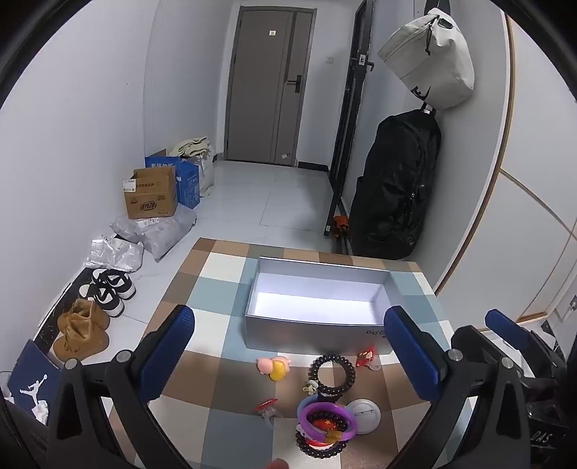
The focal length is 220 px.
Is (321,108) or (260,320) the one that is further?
(321,108)

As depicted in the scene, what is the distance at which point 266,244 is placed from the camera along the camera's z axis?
45.38 inches

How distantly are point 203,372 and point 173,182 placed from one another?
1056 millimetres

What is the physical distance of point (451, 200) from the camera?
41.6 centimetres

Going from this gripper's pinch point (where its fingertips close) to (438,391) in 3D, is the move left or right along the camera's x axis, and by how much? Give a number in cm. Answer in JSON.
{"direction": "right", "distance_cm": 5.3}

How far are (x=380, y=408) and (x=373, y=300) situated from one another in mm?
167

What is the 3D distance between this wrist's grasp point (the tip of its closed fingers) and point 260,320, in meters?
0.08

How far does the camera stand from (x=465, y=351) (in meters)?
0.08

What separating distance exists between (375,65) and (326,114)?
4.127 ft

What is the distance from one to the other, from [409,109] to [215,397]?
937 millimetres

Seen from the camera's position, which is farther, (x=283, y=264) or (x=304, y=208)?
(x=304, y=208)

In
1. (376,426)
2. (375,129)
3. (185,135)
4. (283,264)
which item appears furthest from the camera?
(185,135)

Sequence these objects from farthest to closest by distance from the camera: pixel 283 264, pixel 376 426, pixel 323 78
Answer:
pixel 323 78
pixel 283 264
pixel 376 426

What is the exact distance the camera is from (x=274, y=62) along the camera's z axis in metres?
1.77

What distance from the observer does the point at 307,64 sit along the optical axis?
1.76 meters

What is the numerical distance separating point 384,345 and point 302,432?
5.39 inches

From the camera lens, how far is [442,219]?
0.45m

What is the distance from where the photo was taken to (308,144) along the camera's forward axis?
7.570 ft

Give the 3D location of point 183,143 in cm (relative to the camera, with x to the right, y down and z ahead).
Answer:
(-70.5, -69.3, 126.9)

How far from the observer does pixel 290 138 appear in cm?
228.0

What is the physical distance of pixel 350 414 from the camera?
159mm

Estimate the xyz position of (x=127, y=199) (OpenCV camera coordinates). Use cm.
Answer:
(-78.8, -23.0, 87.3)

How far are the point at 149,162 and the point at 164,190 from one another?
34.7 cm

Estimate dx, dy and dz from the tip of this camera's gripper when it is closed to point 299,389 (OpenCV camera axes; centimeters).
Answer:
(1.2, 11.5, 6.7)

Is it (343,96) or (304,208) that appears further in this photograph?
(343,96)

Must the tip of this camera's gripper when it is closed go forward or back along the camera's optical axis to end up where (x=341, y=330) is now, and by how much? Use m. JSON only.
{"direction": "forward", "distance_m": 0.077}

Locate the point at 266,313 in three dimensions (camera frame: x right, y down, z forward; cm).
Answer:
(-2.7, 8.7, 27.9)
